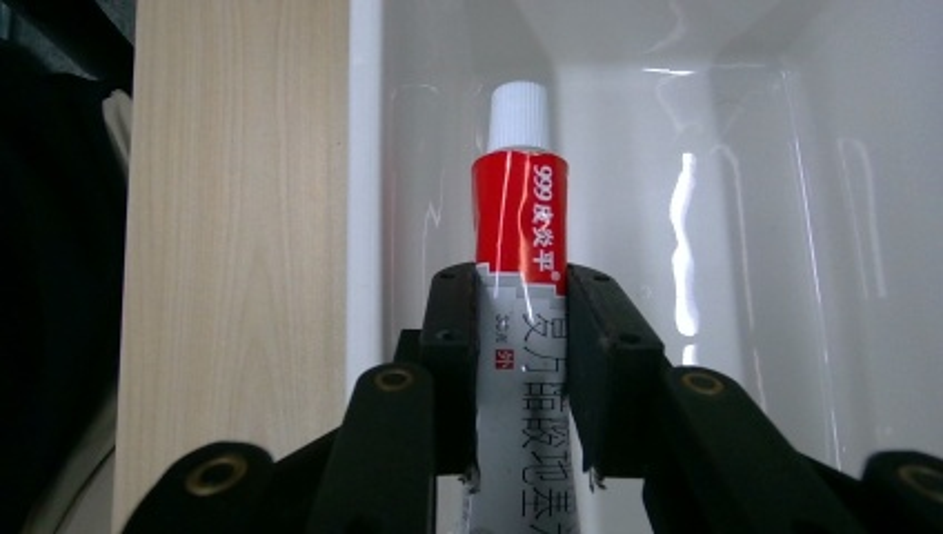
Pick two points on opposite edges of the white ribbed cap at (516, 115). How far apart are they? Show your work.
Physical size ≈ 1.4 cm
Edges: (492, 115), (546, 115)
Apparent size = 546 − 492 = 54 px
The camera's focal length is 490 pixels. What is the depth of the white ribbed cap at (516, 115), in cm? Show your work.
Depth = focal length × physical size ÷ apparent size = 490 × 1.4 ÷ 54 = 12.7 cm
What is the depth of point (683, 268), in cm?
21.7
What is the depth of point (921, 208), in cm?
18.0
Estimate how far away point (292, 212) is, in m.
0.24
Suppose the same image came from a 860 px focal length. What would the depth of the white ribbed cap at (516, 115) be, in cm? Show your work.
Depth = focal length × physical size ÷ apparent size = 860 × 1.4 ÷ 54 = 22.3 cm
